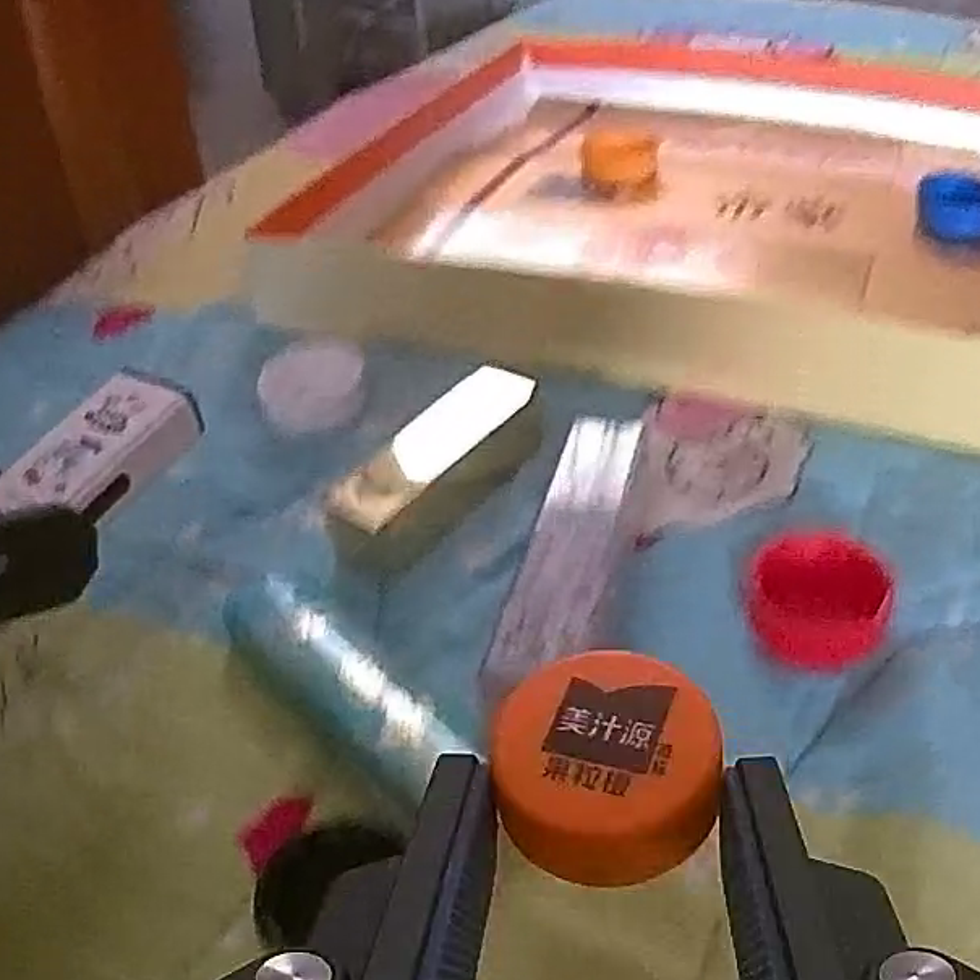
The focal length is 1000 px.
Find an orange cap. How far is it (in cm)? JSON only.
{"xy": [601, 750], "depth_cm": 12.1}
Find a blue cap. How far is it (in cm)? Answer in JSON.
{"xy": [961, 203], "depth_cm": 33.2}
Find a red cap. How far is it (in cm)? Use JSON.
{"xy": [817, 596], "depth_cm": 21.0}
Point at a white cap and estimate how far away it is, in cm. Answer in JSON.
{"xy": [313, 386], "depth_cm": 26.6}
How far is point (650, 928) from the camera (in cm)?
15.9
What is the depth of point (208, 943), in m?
0.157
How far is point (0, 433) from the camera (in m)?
0.270
